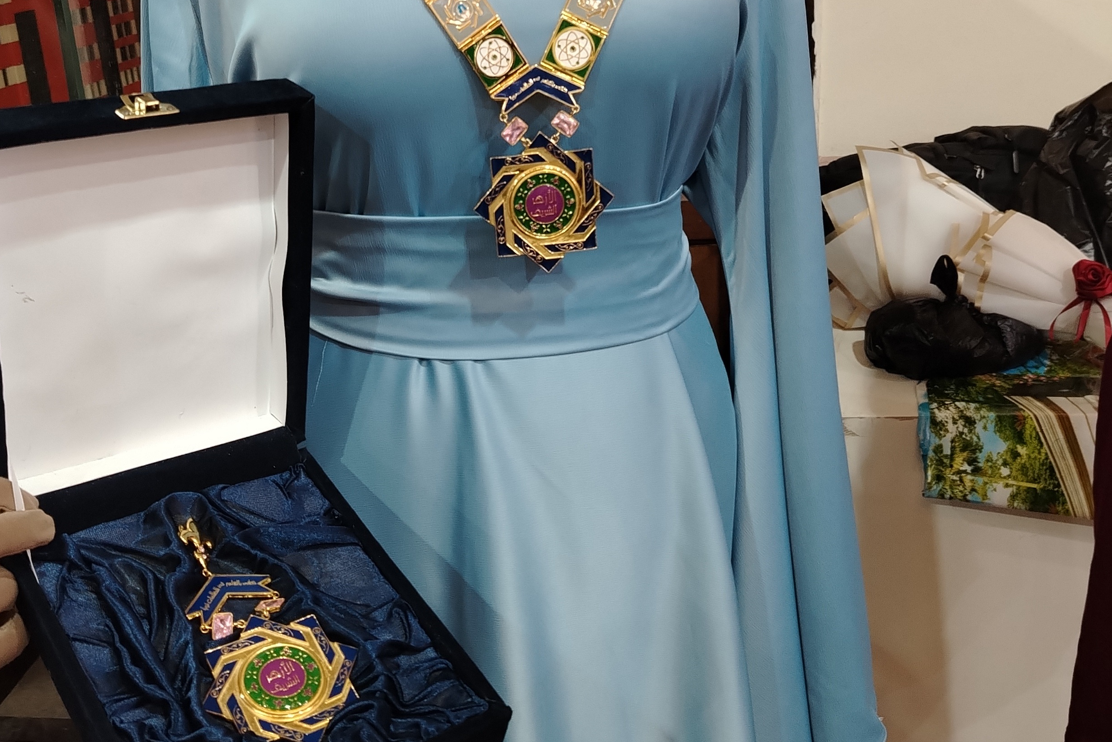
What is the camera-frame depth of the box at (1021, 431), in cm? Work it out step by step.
Edge pixels: (918, 422), (1096, 422)
Physical span across the view ≈ 22.1 cm
Apparent span = 1096 - 918 = 178 px
Focal length ≈ 1250 px
Distance = focal length * physical span / apparent span = 1250 * 22.1 / 178 = 155.2 cm
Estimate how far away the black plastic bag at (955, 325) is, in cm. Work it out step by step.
Edge pixels: (865, 331), (1047, 331)
Physical span across the view ≈ 23.7 cm
Apparent span = 1047 - 865 = 182 px
Distance = focal length * physical span / apparent span = 1250 * 23.7 / 182 = 162.8 cm
